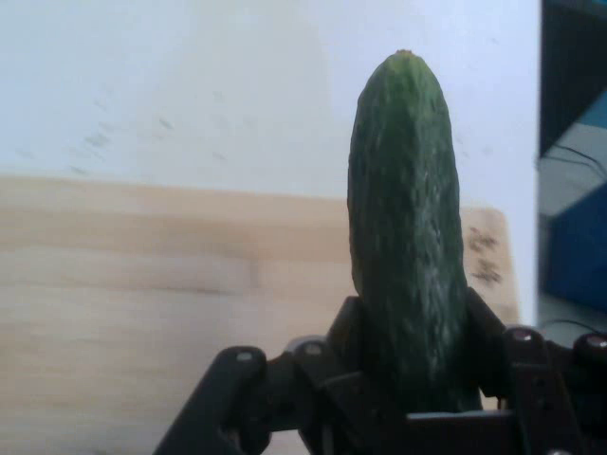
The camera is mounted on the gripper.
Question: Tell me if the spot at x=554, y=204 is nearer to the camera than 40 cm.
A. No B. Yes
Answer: A

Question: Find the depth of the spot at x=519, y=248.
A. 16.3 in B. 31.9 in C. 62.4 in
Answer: A

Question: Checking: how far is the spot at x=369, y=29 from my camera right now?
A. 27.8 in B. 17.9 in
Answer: B

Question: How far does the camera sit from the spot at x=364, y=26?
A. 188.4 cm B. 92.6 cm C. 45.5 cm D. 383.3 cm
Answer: C

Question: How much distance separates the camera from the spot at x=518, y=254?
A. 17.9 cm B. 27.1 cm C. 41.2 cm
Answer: C

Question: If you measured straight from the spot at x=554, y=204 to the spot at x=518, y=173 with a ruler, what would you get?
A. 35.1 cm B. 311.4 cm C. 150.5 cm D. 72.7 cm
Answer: D

